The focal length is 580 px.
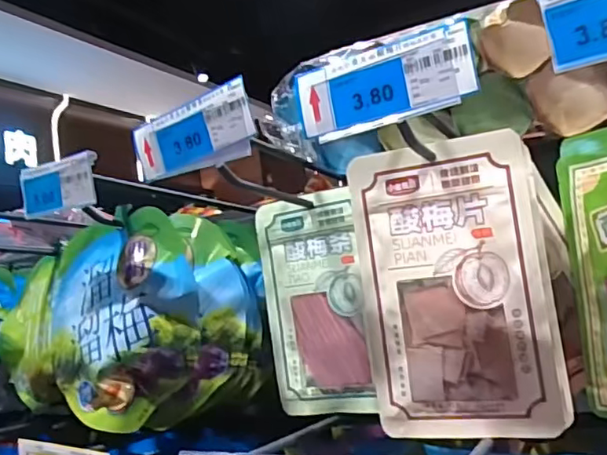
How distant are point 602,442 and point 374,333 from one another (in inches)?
10.38

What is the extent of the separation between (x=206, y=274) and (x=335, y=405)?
0.532ft

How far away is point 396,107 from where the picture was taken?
0.324 meters

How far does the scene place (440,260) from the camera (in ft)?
1.281

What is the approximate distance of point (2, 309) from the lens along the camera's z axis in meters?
0.703

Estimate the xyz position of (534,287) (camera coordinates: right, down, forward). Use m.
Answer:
(0.143, 0.037, 0.371)

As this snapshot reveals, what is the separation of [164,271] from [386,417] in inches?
8.09

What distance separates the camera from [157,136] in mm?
402

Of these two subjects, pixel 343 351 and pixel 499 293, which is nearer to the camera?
pixel 499 293

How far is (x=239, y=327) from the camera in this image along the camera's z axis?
50.1 centimetres

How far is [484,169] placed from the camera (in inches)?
15.14

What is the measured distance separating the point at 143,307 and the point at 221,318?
72mm

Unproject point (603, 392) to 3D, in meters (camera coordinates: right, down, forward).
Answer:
(0.200, 0.111, 0.403)

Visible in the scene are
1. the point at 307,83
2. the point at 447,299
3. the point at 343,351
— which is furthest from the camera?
the point at 343,351

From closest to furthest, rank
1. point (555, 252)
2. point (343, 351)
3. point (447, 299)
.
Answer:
point (447, 299)
point (555, 252)
point (343, 351)

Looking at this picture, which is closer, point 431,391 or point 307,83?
point 307,83

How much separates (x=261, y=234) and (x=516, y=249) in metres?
0.240

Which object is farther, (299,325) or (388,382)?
(299,325)

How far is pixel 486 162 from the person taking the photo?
0.385 meters

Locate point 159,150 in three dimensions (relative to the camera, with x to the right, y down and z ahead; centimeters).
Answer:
(-10.1, -5.5, 40.5)

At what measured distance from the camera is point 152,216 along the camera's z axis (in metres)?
0.490

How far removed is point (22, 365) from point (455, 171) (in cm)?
51.4

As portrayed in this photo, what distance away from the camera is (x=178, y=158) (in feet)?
1.309
